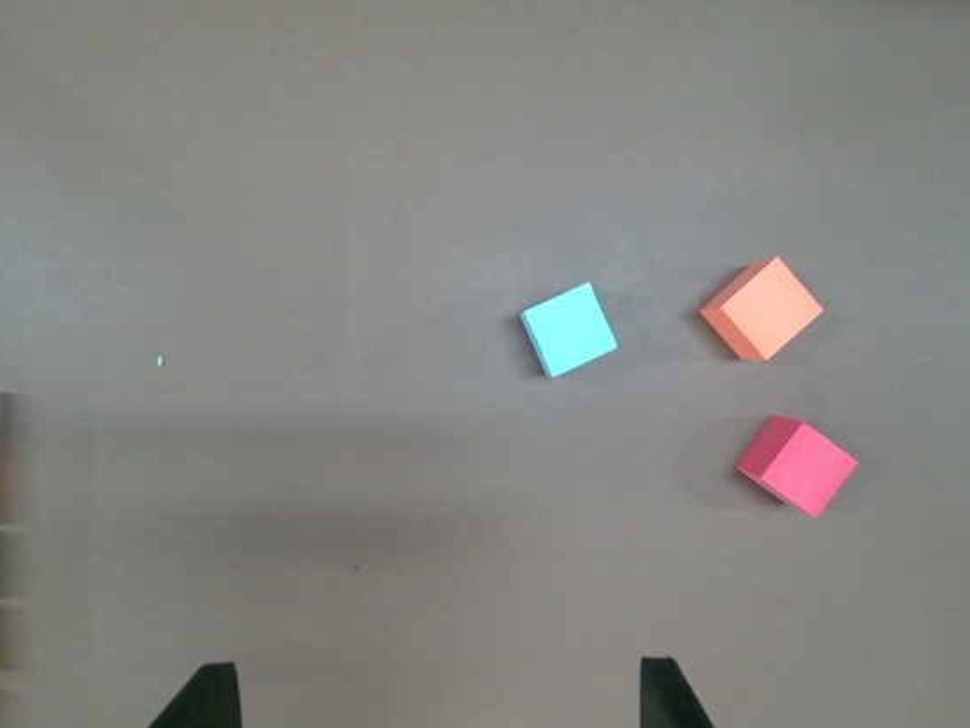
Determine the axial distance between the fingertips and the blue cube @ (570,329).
16.0 inches
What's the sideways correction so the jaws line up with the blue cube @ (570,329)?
3.3 inches right
